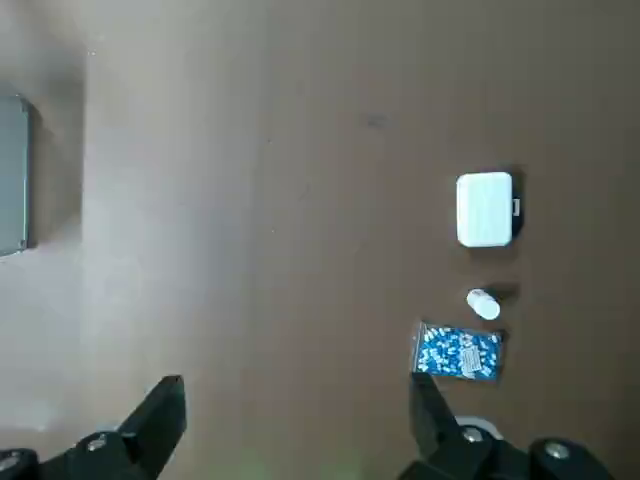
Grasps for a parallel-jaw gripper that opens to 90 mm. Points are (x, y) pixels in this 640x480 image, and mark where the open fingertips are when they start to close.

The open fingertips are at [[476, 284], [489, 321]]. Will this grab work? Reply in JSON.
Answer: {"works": true}

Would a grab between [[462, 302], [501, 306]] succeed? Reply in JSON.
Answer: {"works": true}

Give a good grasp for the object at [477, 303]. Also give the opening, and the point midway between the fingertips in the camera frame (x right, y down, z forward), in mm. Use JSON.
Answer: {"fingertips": [[470, 315], [494, 290]], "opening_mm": 51, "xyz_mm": [245, 94, 589]}

